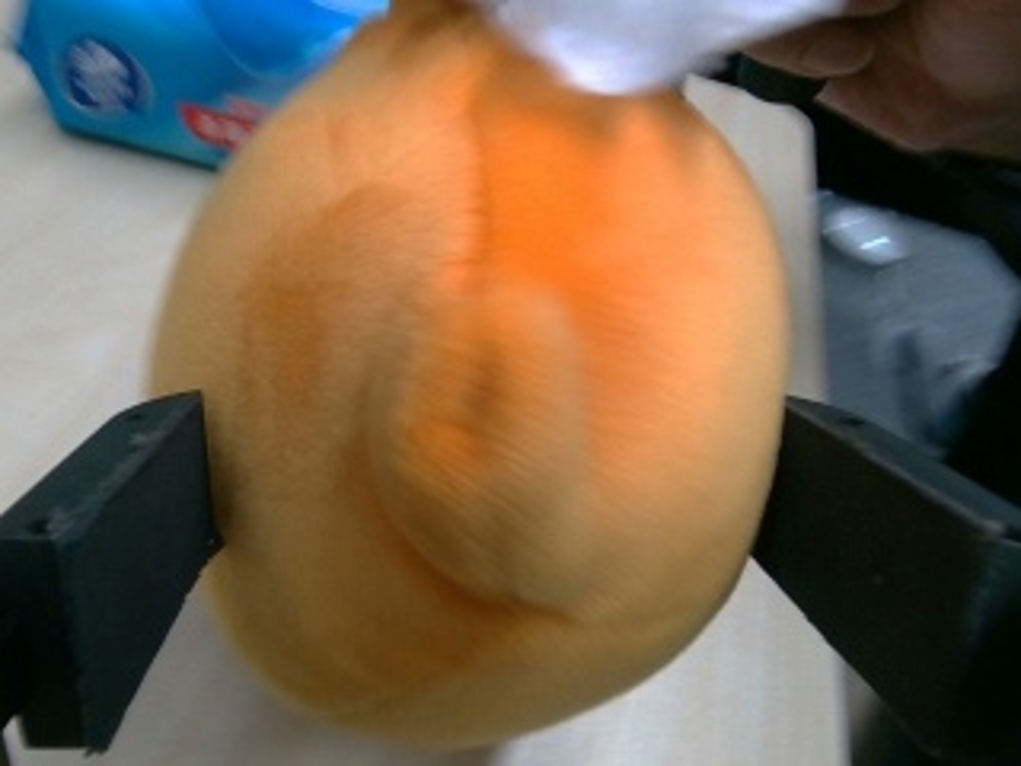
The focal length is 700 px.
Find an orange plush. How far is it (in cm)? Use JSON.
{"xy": [476, 327], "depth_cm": 7.0}
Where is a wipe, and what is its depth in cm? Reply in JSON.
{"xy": [623, 46], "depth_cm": 8.5}
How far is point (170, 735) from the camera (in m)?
0.15
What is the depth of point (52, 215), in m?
0.25
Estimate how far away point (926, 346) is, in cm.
130.7
